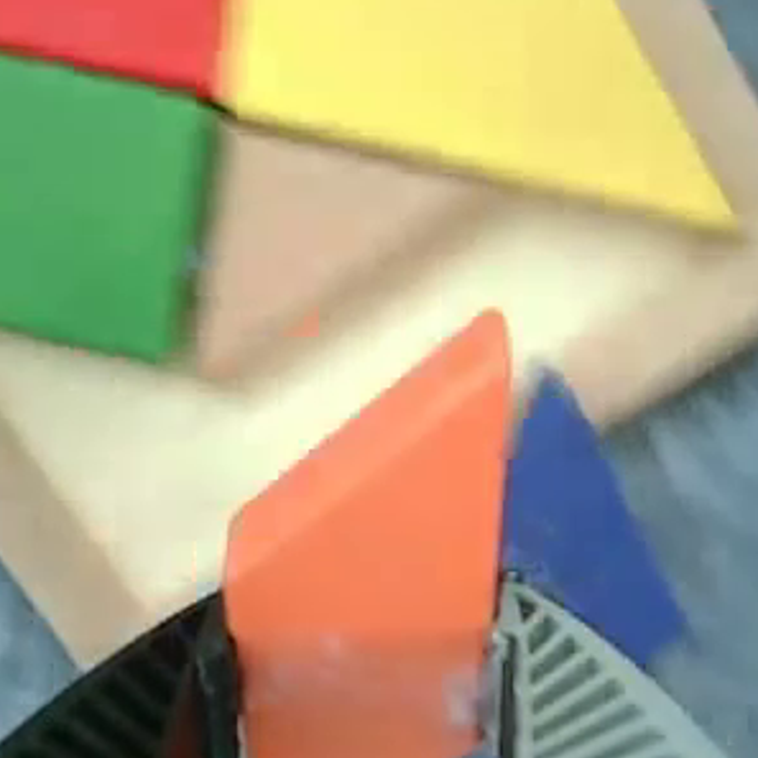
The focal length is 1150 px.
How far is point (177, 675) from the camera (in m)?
0.115
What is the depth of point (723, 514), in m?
0.168
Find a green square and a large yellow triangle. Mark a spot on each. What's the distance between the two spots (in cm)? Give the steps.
Green square: at (72, 177), depth ≈ 15.1 cm
Large yellow triangle: at (424, 6), depth ≈ 14.4 cm
Gap across the image ≈ 4.9 cm
Depth gap = 15.1 - 14.4 = 0.7 cm
Total distance = √(gap across the image² + depth gap²) = √(4.9² + 0.7²) = 4.9 cm
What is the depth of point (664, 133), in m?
0.147
